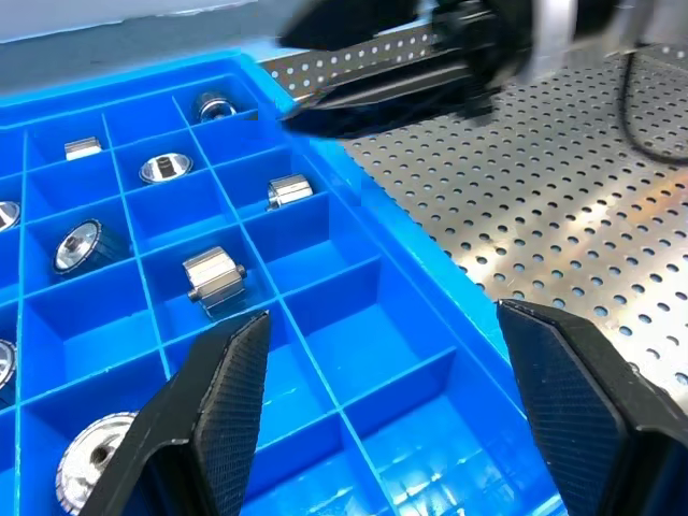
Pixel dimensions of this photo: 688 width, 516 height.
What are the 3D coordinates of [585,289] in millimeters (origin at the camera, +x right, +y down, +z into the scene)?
(139, 17, 241)

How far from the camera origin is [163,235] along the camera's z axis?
26.5 cm

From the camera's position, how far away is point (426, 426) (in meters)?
0.18

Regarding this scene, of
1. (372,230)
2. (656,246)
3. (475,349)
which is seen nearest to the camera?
(475,349)

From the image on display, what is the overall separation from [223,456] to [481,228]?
24.0cm

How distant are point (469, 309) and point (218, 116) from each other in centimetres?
25.8

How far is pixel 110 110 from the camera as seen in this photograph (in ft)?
1.00

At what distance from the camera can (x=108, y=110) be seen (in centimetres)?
30.4

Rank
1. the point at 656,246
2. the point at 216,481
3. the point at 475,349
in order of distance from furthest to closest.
the point at 656,246 > the point at 475,349 > the point at 216,481

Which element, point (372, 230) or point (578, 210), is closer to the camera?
point (372, 230)

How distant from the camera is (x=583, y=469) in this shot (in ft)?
0.23

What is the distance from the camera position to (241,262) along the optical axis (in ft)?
0.77

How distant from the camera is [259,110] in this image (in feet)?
0.99

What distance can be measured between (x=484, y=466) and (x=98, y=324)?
0.20 metres

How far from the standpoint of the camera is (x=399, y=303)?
198mm

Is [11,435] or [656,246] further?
[656,246]

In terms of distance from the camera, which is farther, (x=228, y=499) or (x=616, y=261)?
(x=616, y=261)

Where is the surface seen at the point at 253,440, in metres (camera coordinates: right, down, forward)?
(-0.019, 0.037, 0.088)

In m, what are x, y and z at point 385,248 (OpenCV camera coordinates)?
(0.019, -0.005, 0.192)

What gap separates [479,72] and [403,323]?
0.373 ft

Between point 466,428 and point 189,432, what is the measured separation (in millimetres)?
144

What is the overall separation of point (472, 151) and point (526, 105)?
0.10 metres

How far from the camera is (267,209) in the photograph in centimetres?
24.9
